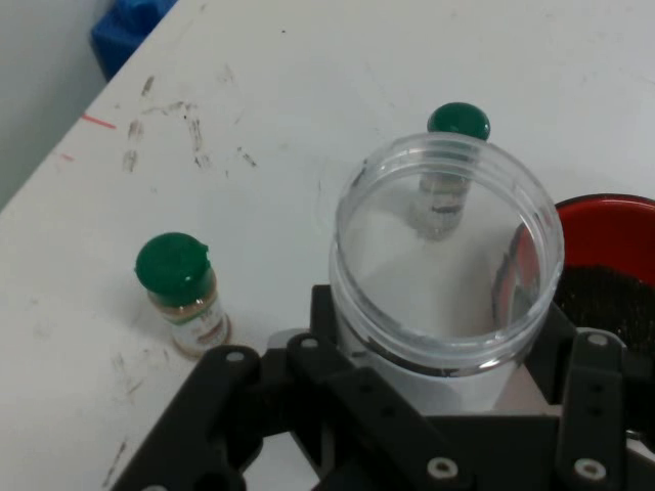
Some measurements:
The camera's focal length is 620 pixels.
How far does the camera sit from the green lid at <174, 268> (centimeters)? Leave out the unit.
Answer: 32.3
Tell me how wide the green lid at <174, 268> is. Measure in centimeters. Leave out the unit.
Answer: 3.7
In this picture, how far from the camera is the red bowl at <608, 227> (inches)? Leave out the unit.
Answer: 15.8
